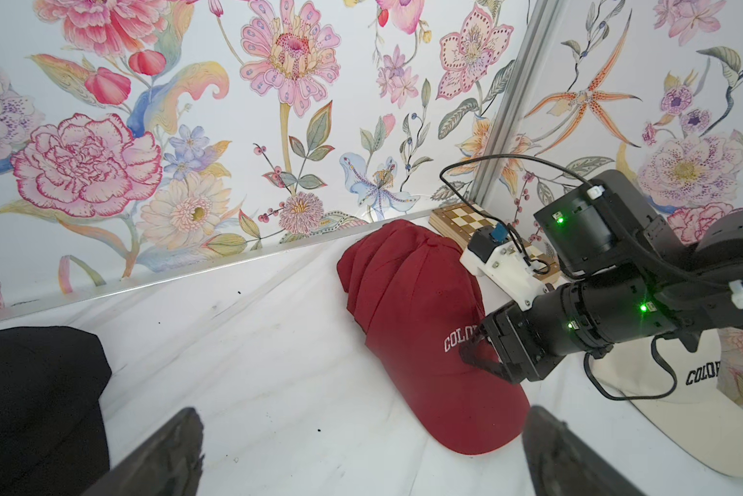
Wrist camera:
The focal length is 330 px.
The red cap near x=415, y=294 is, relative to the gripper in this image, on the right.
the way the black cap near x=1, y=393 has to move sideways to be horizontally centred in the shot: right.
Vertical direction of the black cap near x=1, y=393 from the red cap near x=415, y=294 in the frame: down
